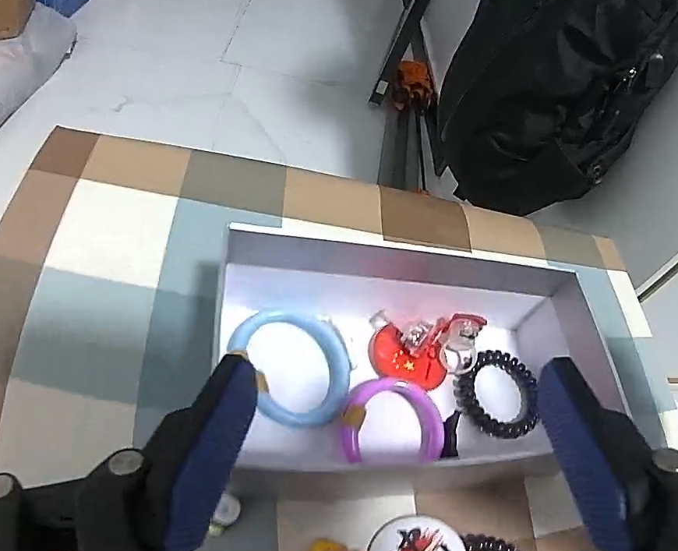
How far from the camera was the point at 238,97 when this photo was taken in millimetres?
1005

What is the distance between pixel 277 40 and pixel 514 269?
1.179m

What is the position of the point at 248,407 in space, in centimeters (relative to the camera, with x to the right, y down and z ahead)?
(-2.1, 3.0, 10.6)

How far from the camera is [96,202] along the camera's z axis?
0.807 feet

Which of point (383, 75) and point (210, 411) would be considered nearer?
point (210, 411)

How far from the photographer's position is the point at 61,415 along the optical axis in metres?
0.179

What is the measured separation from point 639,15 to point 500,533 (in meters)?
0.423

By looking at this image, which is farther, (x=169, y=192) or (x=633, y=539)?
(x=169, y=192)

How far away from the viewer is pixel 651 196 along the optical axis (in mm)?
434

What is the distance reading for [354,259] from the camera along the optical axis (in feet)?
0.697

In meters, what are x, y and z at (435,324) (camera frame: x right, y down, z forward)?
(0.052, 0.027, 0.259)

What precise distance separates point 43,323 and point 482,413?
0.733ft

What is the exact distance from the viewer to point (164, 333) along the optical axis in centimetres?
21.9

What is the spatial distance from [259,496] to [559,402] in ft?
0.452

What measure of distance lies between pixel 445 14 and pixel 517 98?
0.900m

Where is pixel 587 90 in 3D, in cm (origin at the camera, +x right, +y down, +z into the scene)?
(24.3, -18.2, 40.2)

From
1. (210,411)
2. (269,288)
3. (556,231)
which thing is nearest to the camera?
(210,411)

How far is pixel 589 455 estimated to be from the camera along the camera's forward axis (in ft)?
0.245

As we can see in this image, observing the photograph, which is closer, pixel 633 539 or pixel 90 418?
pixel 633 539

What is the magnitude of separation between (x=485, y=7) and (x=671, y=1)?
0.969 feet

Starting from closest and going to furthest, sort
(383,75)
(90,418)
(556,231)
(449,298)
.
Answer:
(90,418) < (449,298) < (556,231) < (383,75)

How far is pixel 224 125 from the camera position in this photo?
94.2cm

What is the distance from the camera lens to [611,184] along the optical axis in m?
0.500
